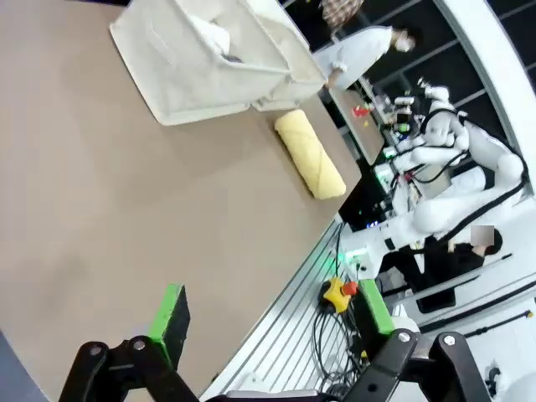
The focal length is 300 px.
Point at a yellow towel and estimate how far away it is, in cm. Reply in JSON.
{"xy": [310, 155], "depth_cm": 67.8}
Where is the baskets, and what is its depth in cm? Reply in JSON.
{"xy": [188, 75], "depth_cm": 37.5}
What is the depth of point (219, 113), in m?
0.54
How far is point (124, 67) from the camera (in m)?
0.40
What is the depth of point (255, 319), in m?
0.41
